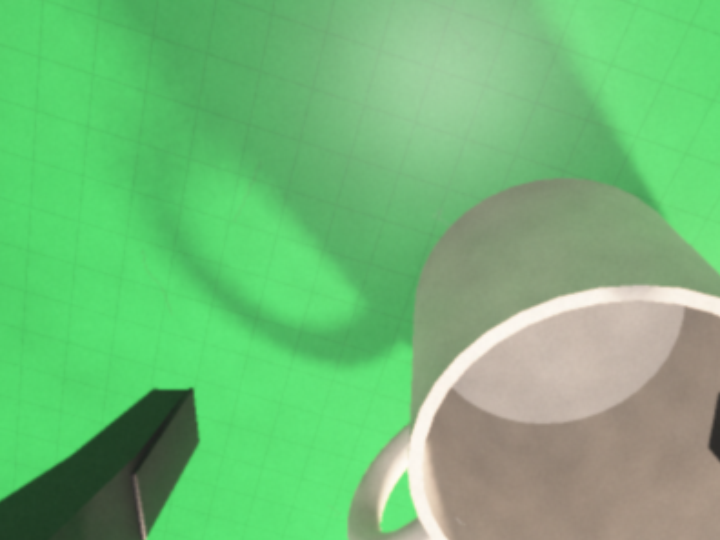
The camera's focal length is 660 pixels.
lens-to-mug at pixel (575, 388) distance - 214 mm
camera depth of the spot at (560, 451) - 206 mm
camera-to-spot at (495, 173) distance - 195 mm
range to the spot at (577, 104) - 186 mm
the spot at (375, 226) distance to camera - 204 mm
